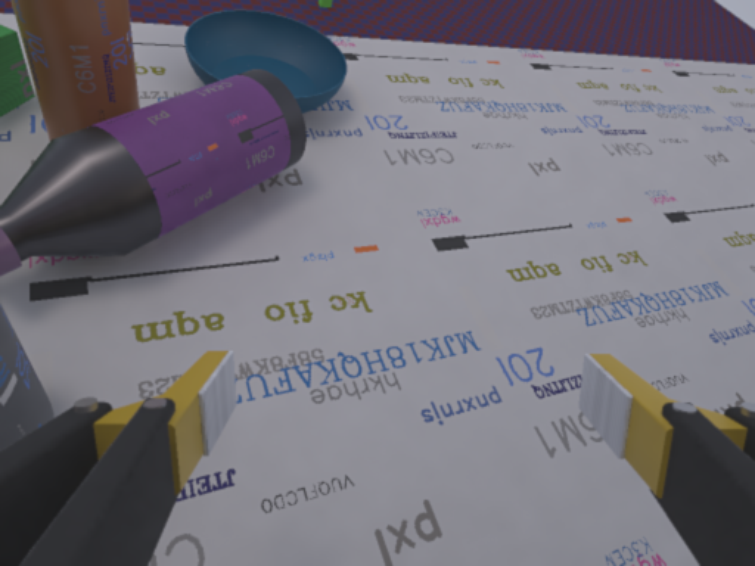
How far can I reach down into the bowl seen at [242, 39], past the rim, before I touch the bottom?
1.1 inches
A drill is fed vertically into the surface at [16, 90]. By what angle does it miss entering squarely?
90°
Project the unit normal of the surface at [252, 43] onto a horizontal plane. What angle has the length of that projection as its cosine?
45°
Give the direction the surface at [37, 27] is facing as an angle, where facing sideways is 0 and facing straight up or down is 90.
0°
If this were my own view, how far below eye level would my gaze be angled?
49°
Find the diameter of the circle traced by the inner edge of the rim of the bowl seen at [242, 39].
4.8 inches
